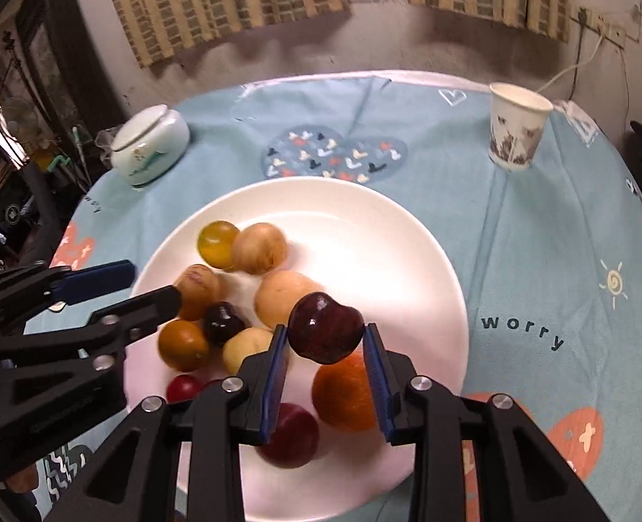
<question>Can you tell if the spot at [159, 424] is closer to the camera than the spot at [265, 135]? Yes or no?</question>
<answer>yes</answer>
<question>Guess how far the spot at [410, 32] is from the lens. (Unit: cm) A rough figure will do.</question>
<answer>about 59 centimetres</answer>
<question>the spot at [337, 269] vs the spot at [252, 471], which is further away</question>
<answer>the spot at [337, 269]</answer>
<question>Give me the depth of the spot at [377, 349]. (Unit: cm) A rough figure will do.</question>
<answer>about 10 centimetres</answer>
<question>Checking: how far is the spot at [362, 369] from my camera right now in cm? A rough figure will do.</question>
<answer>about 13 centimetres</answer>
